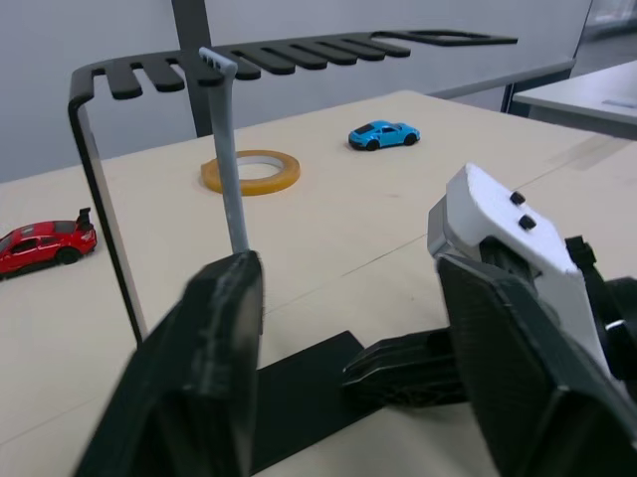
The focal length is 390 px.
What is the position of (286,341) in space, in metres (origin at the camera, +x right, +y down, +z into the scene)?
(-0.017, 0.064, 0.247)

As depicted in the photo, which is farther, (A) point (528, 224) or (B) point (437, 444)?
(B) point (437, 444)

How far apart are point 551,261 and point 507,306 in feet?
0.225

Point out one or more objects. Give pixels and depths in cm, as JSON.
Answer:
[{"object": "hanging strap", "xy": [230, 189], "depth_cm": 11.4}]

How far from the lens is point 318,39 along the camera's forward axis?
0.454 feet

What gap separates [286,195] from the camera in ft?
1.396

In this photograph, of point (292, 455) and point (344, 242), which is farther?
point (344, 242)

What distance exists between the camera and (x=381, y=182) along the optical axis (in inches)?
17.39

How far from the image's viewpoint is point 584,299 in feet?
0.395

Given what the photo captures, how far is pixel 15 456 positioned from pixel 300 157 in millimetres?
412

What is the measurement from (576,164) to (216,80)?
0.513 metres

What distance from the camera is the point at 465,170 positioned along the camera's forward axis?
0.468ft

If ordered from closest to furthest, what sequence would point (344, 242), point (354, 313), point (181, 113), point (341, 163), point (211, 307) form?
point (211, 307)
point (354, 313)
point (344, 242)
point (341, 163)
point (181, 113)

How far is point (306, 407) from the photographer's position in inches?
8.11

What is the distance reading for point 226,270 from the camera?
0.077 meters

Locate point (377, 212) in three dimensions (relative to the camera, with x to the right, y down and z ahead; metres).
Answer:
(0.063, -0.028, 0.383)

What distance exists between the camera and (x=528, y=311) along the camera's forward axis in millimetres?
64
